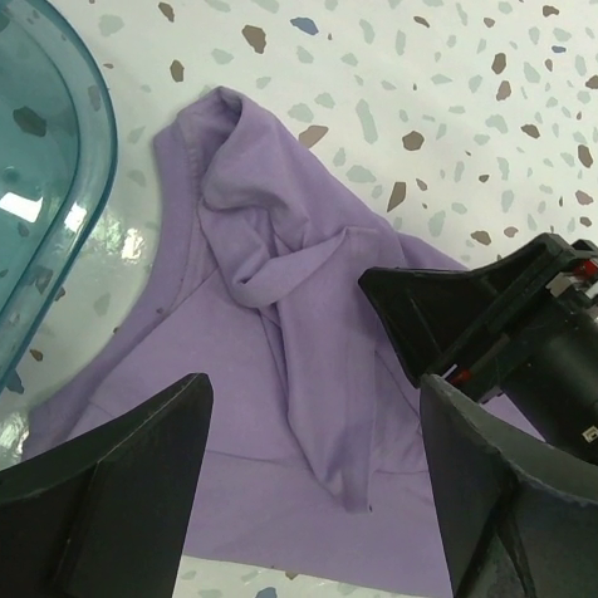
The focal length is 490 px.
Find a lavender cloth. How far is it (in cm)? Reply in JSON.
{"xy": [314, 486], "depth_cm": 32.4}
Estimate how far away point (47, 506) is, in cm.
6.4
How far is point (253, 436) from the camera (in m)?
0.309
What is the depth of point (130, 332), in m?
0.285
